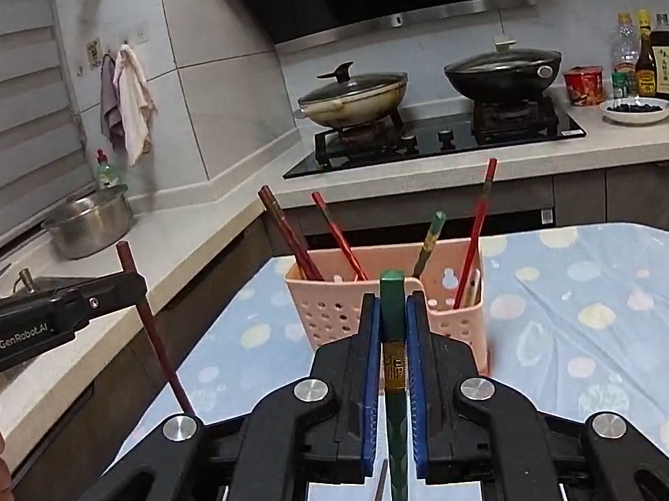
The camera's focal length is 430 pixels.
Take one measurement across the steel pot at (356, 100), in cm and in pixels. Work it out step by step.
Actual span ≈ 22.9 cm
Edge pixels: (316, 90), (396, 106)
Span in the image = √((396 − 316)² + (106 − 90)²) = 82 px
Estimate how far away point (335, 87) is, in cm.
112.9
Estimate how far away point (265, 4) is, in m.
1.236
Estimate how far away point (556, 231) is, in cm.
63.6
